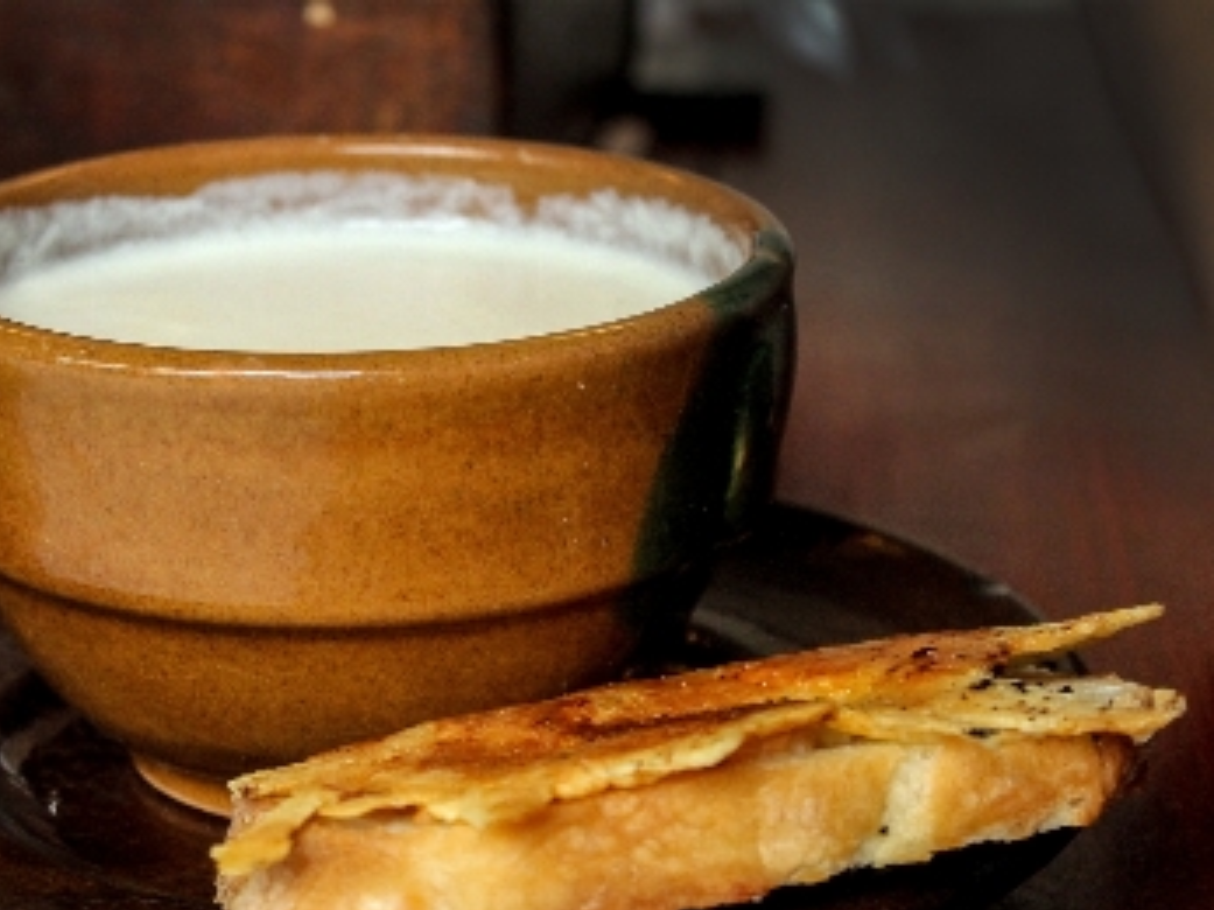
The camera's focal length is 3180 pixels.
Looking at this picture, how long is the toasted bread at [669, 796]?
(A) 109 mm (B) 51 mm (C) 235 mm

A

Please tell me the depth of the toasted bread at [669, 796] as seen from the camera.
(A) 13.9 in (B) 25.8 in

A

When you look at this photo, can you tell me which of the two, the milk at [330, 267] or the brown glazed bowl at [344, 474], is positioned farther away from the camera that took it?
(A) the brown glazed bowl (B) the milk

B

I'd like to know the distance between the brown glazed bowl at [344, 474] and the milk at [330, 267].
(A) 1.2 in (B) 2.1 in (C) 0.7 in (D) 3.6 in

D

